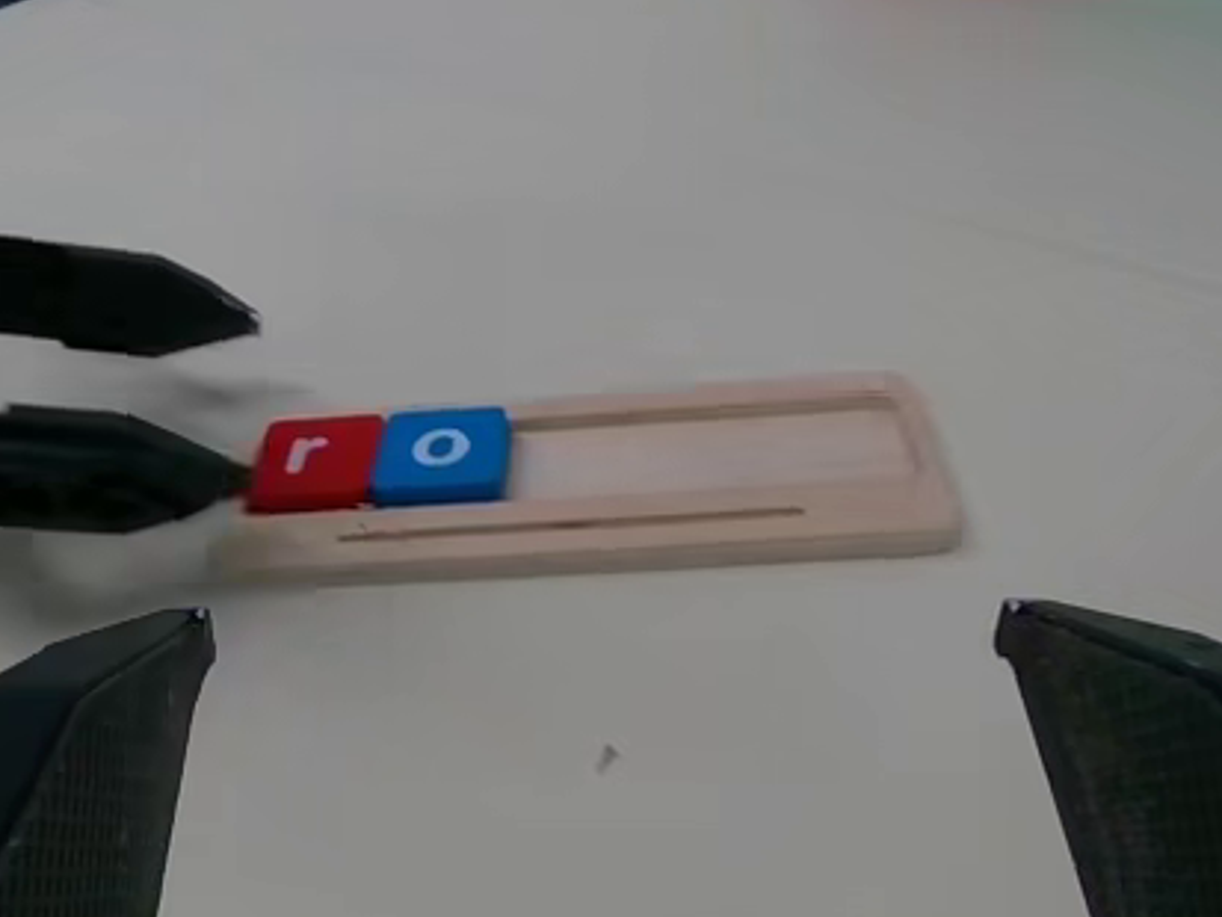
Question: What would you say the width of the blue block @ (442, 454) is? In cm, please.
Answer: about 3.2 cm

